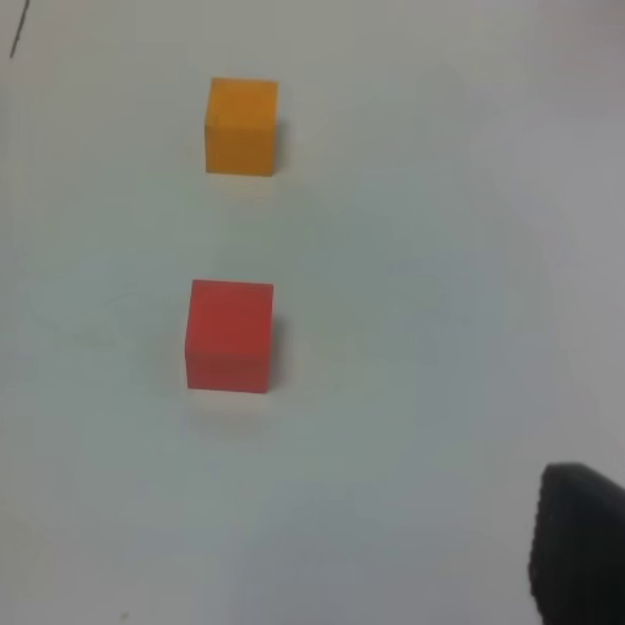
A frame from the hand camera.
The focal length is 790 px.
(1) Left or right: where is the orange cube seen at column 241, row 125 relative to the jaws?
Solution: Looks like right.
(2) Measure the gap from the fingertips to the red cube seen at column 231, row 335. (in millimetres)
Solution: Roughly 249 mm.
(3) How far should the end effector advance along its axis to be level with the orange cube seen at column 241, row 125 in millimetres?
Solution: About 357 mm along the axis.
